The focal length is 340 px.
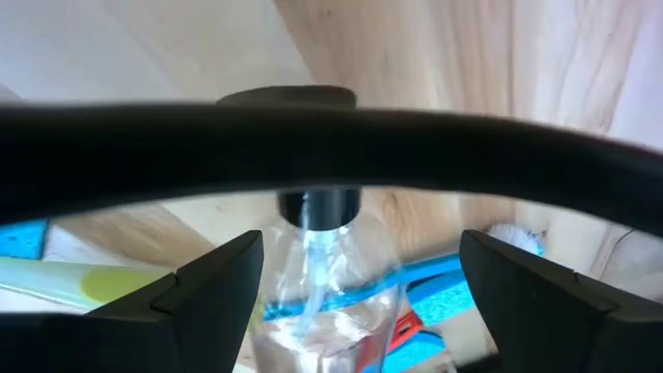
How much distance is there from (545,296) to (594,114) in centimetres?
14.6

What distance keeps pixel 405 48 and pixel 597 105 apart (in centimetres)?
11.3

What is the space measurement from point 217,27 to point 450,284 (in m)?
0.224

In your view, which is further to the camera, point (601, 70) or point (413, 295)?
point (413, 295)

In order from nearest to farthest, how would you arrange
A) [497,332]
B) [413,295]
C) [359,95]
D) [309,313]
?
[497,332]
[359,95]
[309,313]
[413,295]

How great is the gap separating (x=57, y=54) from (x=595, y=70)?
20.9 cm

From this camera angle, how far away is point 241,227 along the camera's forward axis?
17.4 centimetres

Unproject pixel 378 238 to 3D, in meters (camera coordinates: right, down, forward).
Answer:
(0.027, 0.030, 0.204)

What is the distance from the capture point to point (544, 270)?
2.98 inches

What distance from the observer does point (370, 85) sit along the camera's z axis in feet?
0.432

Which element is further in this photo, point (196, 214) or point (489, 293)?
point (196, 214)

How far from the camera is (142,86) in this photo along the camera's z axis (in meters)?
0.114

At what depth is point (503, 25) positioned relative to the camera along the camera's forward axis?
0.125 m

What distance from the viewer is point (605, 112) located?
0.560 ft

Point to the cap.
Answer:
[322,205]

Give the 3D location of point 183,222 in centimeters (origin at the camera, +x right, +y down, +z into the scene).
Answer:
(-7.3, 1.6, 16.3)

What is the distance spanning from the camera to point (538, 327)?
73 mm

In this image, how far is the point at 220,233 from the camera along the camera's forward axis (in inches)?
6.85
